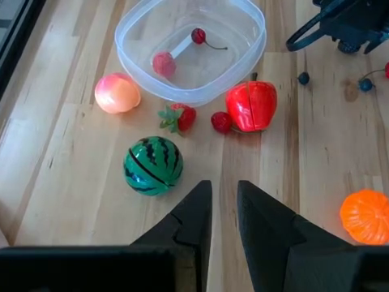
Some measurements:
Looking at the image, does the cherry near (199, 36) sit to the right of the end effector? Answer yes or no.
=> no
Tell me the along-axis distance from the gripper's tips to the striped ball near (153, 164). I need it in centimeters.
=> 13.3
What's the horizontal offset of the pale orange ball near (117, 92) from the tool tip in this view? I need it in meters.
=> left: 0.115
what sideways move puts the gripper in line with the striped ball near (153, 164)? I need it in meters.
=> left: 0.060
